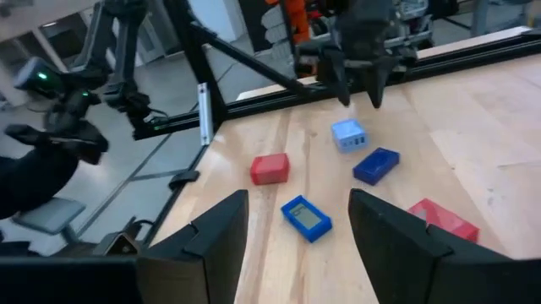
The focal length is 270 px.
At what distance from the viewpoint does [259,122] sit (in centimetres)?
63.8

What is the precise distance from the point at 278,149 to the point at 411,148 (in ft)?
0.727

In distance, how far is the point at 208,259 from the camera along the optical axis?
0.060m

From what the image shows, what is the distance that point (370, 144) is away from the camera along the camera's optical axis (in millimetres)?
441

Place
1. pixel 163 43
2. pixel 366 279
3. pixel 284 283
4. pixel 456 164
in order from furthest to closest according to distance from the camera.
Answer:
pixel 163 43 > pixel 456 164 > pixel 284 283 > pixel 366 279

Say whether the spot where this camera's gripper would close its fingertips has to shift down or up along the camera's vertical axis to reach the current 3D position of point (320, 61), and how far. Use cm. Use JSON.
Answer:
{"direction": "up", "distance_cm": 15.2}

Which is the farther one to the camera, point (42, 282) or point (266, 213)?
point (266, 213)

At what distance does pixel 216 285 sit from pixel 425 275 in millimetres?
49

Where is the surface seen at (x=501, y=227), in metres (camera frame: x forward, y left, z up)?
(0.265, -0.225, -0.073)

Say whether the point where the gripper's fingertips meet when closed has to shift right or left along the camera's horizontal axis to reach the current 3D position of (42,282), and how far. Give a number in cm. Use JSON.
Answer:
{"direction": "left", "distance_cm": 4.0}

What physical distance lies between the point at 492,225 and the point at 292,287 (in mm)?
208

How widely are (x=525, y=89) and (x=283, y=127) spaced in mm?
413

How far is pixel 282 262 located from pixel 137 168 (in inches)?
102.35

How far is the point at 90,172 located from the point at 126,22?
2.675 metres

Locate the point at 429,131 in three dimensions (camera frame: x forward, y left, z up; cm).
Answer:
(42.4, -24.6, 3.4)

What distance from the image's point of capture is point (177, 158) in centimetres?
248.6

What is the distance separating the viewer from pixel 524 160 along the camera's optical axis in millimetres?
325

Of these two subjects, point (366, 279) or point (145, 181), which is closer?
point (366, 279)

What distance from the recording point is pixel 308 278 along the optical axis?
28.2 centimetres

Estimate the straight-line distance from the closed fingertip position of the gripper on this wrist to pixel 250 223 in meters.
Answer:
0.277

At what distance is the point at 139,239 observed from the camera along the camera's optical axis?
406 mm

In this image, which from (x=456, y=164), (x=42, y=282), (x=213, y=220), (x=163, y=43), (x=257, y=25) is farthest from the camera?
(x=163, y=43)

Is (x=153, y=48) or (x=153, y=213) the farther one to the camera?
(x=153, y=48)

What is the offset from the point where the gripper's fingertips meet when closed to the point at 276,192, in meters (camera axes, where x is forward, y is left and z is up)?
(0.301, 0.003, -0.040)

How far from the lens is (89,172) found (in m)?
2.815

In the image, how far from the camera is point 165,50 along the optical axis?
16.762 ft

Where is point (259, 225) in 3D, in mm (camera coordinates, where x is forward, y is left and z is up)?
(364, 15, -97)
